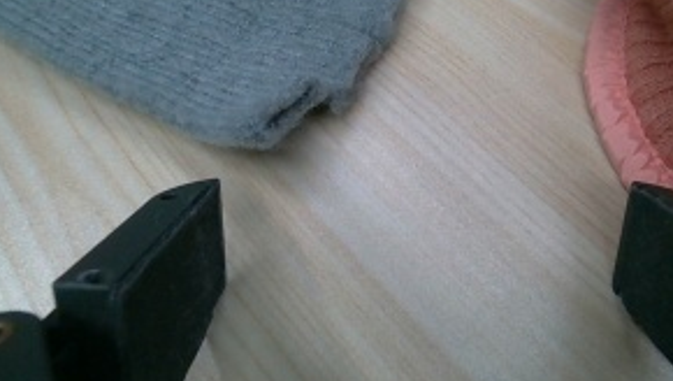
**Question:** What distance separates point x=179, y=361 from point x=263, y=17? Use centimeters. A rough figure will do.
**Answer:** 9 centimeters

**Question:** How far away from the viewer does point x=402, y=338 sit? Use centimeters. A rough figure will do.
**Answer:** 10 centimeters

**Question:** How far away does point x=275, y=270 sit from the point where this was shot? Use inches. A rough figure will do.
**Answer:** 4 inches

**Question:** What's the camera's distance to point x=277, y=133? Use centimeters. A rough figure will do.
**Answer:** 11 centimeters

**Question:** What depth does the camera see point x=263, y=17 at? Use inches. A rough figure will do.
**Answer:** 5 inches

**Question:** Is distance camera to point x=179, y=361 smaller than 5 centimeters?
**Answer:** no

